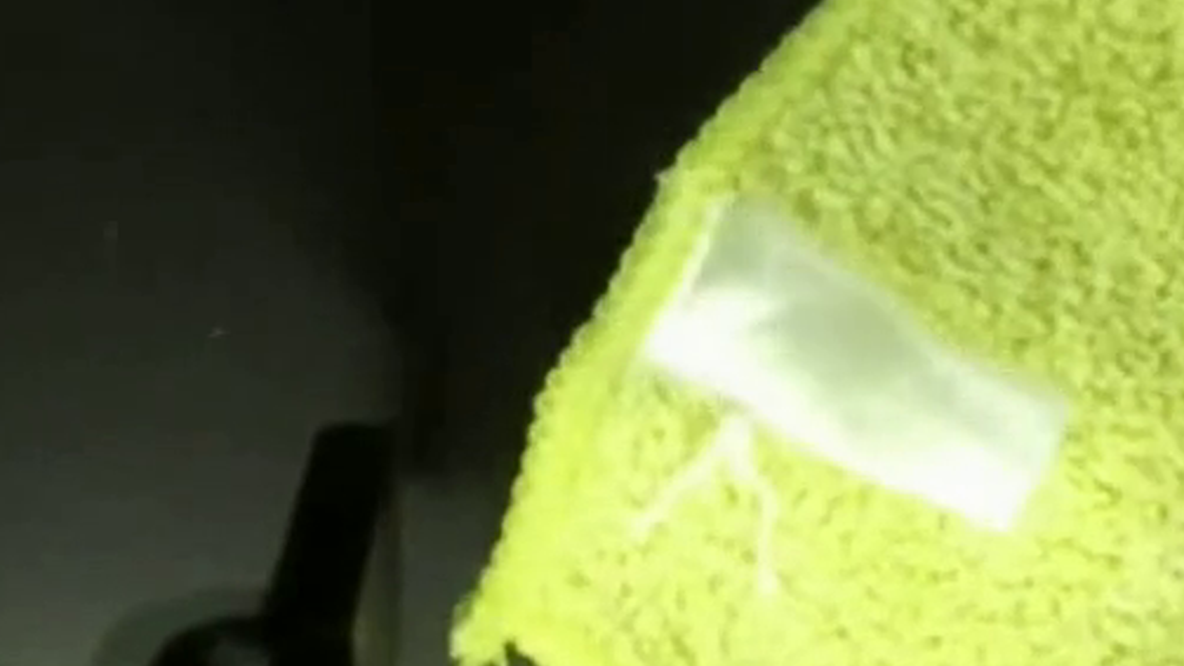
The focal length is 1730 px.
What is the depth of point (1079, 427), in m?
0.162
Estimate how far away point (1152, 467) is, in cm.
16.2
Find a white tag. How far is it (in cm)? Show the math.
Position in the image: (862, 365)
Opposite edges: (688, 271), (1044, 469)
Size in pixels = √((1044 − 688)² + (469 − 271)²) = 407 px
Actual size ≈ 3.9 cm
Distance from the camera = focal length × actual size / size in pixels = 1730 × 3.9 / 407 = 16.6 cm
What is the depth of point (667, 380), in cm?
16.4
